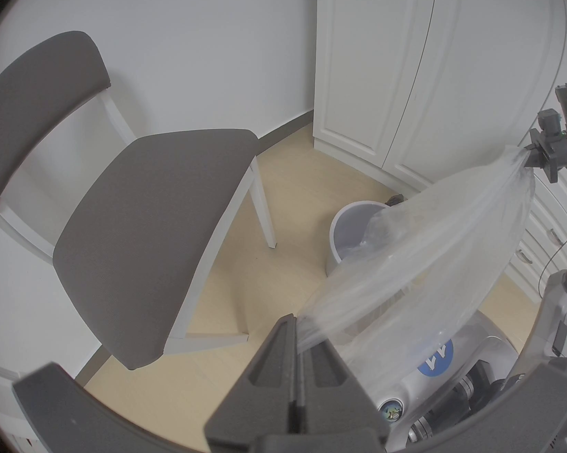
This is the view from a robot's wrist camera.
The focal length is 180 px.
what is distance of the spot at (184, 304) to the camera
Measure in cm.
19 cm
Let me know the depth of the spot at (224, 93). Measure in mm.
595 mm
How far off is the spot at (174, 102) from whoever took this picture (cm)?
48 cm
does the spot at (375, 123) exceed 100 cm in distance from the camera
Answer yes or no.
No
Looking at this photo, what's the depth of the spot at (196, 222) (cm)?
20 cm
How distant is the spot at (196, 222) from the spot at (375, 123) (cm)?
74 cm
